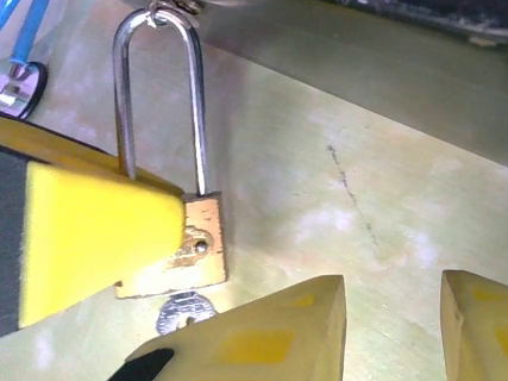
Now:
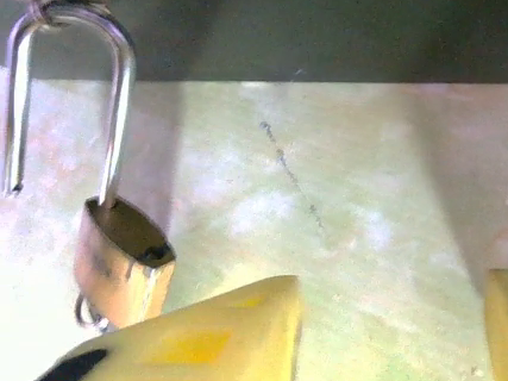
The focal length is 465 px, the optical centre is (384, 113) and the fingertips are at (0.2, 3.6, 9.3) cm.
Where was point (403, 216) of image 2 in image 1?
[447, 241]
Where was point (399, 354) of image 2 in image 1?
[437, 360]
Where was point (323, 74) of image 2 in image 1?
[382, 111]
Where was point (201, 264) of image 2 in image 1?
[267, 266]
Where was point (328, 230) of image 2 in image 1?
[381, 246]
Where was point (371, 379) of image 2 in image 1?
[412, 380]
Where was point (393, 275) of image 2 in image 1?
[435, 291]
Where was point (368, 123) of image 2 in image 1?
[421, 156]
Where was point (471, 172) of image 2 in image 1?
out of view
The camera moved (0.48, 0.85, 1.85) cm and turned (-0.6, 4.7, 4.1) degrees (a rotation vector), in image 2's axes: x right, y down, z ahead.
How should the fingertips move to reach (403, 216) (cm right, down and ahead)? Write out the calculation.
In image 1: (447, 241)
Lens distortion: small
Without the rotation = (447, 241) rotated by (0.6, -4.7, -4.1) degrees = (417, 231)
Shift in y = 231 - 216 = 15 px
Pixels from centre = 231 - 113 = 118 px
Depth = (focal length * move down - pixels from centre * move ahead) / shift = (465 * 0.85 - 118 * 1.85) / 15 = (395.25 - 218.3) / 15 = 176.95 / 15 = 11.8 cm
Right of the camera = (x - centre x) * depth / focal length = (403 - 384) * 11.8 / 465 = 0.5 cm
Down from the camera = (y - centre y) * depth / focal length = (216 - 113) * 11.8 / 465 = 2.6 cm
Offset = (right, down, depth) - fingertips = (0.5, 2.6, 11.8) - (0.2, 3.6, 9.3) = (0.3, -1.0, 2.5) cm
Would the fingertips close on that exact spot? no
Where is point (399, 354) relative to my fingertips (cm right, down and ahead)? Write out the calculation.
In image 1: (437, 360)
Lens distortion: small
Without the rotation = (437, 360) rotated by (0.6, -4.7, -4.1) degrees = (416, 349)
Shift in x = 416 - 399 = 17 px
Pixels from centre = 416 - 384 = 32 px
Depth = (focal length * move right - pixels from centre * move ahead) / shift = (465 * 0.48 - 32 * 1.85) / 17 = (223.2 - 59.2) / 17 = 164 / 17 = 9.6 cm
Right of the camera = (x - centre x) * depth / focal length = (399 - 384) * 9.6 / 465 = 0.3 cm
Down from the camera = (y - centre y) * depth / focal length = (354 - 113) * 9.6 / 465 = 5.0 cm
Offset = (right, down, depth) - fingertips = (0.3, 5.0, 9.6) - (0.2, 3.6, 9.3) = (0.1, 1.4, 0.3) cm
Would the fingertips close on that exact spot? maybe
